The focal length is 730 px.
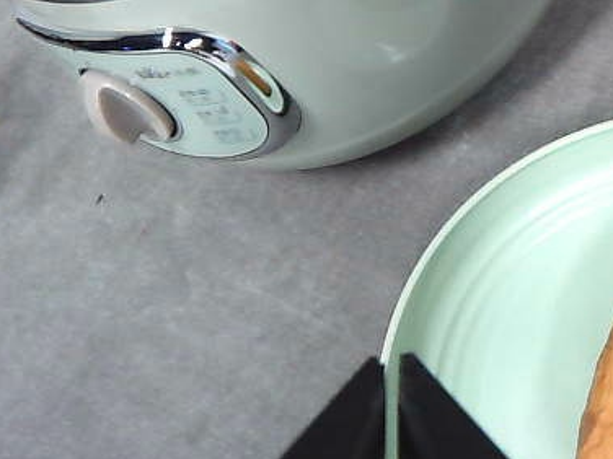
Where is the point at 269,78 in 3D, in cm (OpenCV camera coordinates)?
(-1.3, -5.3, 26.0)

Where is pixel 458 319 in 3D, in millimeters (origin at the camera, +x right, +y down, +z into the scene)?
(57, 34, 272)

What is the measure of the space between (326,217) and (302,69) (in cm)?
9.3

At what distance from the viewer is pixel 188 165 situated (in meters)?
0.39

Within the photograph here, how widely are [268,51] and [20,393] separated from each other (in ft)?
0.74

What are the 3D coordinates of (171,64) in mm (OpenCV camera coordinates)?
(-45, -56, 255)

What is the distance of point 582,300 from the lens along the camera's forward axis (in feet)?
0.85

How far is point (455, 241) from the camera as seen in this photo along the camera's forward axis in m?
0.27

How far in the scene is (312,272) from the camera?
0.33 meters

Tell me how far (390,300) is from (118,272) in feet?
0.49

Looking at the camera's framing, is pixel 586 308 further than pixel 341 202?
No

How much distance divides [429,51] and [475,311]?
98 millimetres

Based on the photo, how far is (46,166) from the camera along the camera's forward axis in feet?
1.46

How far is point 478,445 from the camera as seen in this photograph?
0.09 metres

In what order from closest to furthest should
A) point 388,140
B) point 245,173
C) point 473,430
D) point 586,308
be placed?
point 473,430, point 586,308, point 388,140, point 245,173

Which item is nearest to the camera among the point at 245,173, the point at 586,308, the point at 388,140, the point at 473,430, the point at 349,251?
the point at 473,430

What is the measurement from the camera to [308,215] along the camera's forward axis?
339 mm

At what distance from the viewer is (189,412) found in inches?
12.80

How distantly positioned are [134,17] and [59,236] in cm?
19.8

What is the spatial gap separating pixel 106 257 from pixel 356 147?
0.520ft

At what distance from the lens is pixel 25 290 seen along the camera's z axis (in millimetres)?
407

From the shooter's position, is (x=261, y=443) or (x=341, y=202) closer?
(x=261, y=443)
